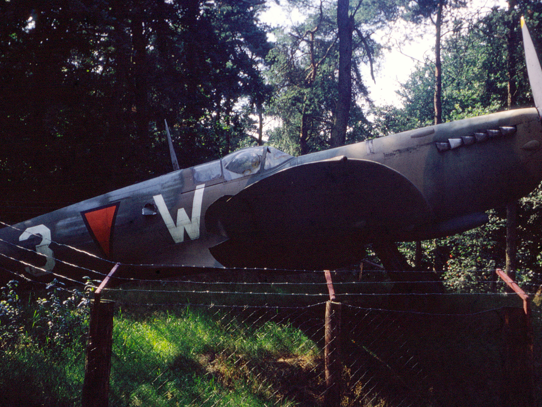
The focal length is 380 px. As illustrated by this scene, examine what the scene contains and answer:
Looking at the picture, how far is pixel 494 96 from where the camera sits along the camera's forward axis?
46.7 ft

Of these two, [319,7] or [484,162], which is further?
[319,7]

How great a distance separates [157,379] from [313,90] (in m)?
20.1

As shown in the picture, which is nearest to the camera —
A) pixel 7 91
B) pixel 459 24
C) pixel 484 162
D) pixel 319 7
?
pixel 484 162

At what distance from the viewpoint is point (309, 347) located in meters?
4.55

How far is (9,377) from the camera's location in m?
3.64

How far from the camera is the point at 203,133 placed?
463 inches

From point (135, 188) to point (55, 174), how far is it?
209 inches

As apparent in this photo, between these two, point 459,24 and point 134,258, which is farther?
point 459,24

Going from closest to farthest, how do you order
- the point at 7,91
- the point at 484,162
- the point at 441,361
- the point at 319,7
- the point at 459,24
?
the point at 441,361
the point at 484,162
the point at 7,91
the point at 459,24
the point at 319,7

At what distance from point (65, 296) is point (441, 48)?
1782cm

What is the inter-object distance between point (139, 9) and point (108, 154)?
3.84 m

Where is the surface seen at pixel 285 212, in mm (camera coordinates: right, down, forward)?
(180, 111, 4832)

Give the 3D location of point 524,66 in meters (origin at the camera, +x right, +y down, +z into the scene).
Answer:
(7.47, -4.03, 11.28)

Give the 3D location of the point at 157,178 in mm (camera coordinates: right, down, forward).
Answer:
(-1735, -385, 5781)

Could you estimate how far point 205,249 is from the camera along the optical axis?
536 cm

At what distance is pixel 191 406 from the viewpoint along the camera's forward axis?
11.2 feet

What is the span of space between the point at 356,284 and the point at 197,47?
7.76 meters

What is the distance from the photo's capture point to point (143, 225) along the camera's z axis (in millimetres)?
5573

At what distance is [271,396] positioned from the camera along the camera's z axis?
3.57m

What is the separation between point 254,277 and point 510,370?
684 cm

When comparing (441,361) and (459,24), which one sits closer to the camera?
(441,361)

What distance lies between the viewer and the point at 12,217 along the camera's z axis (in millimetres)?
9480
